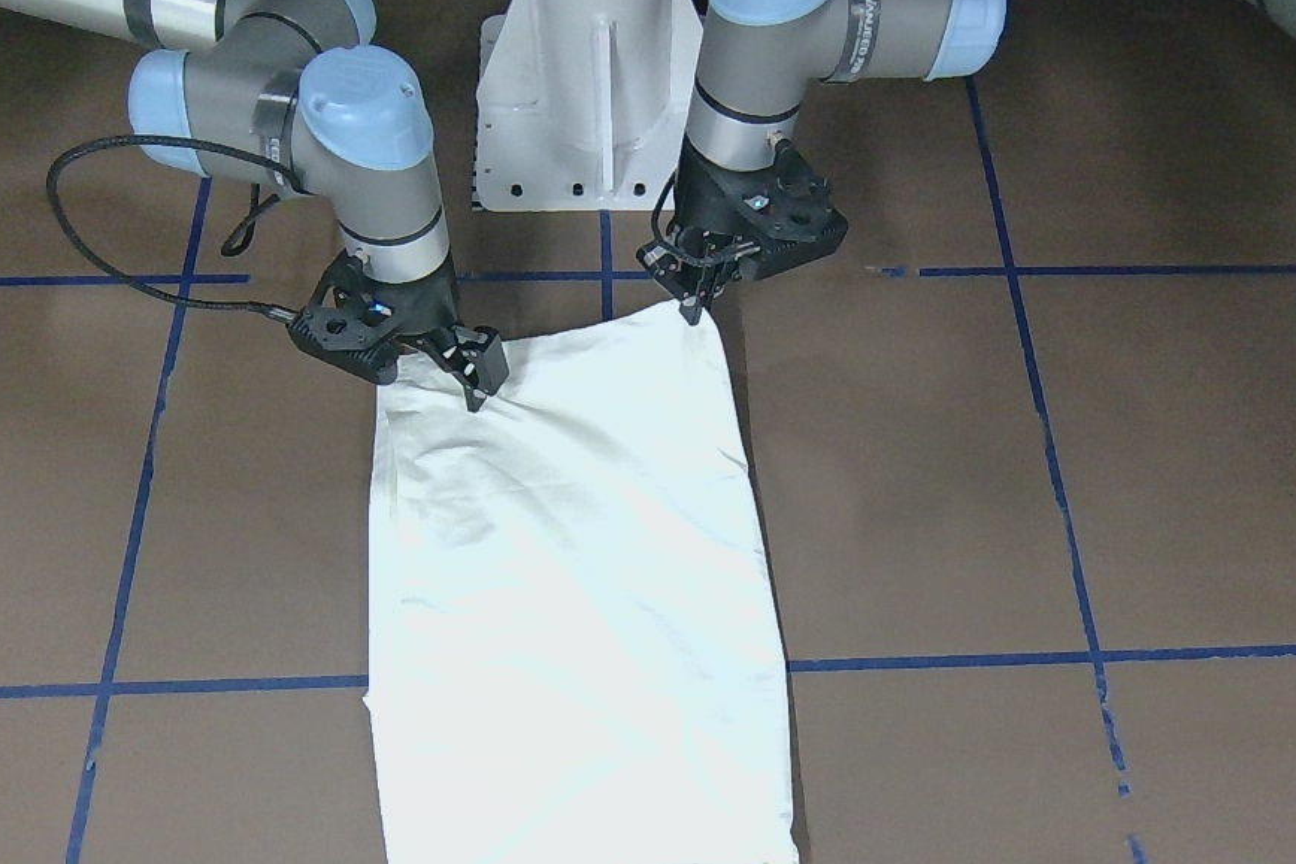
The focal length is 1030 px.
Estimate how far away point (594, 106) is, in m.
0.991
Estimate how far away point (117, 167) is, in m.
1.019
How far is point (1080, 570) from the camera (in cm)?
88.7
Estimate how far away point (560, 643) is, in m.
0.837
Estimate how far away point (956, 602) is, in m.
0.875
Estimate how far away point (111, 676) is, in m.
0.814
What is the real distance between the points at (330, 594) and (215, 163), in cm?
34.0
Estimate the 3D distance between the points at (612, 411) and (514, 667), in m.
0.245
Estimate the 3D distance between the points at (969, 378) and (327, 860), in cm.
69.0
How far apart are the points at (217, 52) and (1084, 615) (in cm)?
78.0
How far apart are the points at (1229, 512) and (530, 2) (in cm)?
78.5
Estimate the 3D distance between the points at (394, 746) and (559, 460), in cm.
27.4
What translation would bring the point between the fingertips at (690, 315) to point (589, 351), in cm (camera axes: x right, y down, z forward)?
-9.0, 2.8, 2.0
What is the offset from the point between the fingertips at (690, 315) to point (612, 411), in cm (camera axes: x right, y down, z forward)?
-6.9, 8.1, 1.6
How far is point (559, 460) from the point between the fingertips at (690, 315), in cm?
17.0
